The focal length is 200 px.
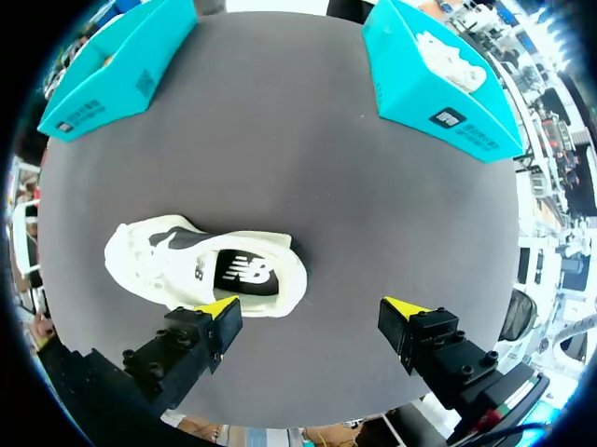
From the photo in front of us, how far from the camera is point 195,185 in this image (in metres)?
0.231

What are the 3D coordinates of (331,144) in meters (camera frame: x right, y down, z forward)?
(0.029, -0.122, 0.266)

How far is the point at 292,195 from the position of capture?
10.12 inches

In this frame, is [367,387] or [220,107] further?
[367,387]

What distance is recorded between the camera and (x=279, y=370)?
10.15 inches

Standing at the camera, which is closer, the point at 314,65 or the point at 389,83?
the point at 389,83

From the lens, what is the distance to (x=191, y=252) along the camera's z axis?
0.168 meters

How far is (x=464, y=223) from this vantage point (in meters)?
0.324

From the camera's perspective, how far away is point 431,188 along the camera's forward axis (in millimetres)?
303

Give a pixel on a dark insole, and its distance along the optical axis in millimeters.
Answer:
(244,272), 214 millimeters

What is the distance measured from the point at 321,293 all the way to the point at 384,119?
0.302m

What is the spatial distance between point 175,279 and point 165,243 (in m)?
0.041

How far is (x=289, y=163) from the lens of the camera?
0.255 m

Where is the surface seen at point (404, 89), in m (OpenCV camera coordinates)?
(0.130, -0.196, 0.201)

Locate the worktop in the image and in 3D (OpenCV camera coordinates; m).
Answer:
[281, 140], at (-0.042, -0.124, 0.252)

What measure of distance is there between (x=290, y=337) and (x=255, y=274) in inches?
4.86

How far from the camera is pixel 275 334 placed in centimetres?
25.6

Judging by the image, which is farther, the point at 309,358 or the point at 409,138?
the point at 409,138

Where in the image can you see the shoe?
(178, 265)

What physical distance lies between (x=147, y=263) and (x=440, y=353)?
27.0cm
